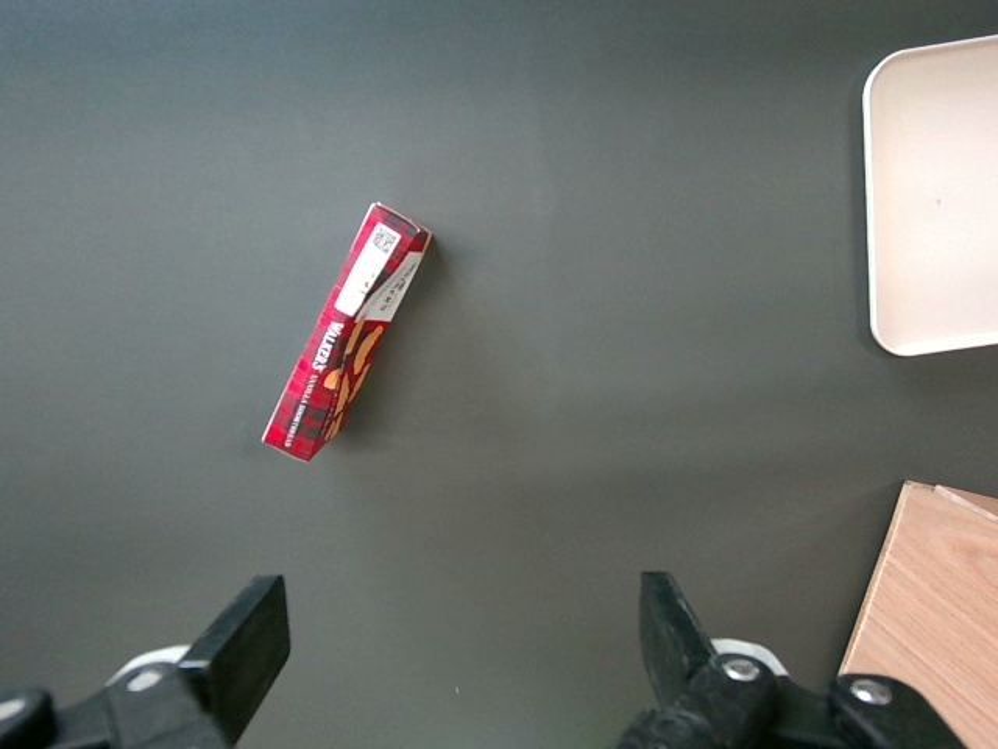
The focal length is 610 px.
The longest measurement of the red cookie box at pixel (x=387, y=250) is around 21 centimetres.
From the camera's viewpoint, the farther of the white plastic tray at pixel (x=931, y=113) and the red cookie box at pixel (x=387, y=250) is the white plastic tray.
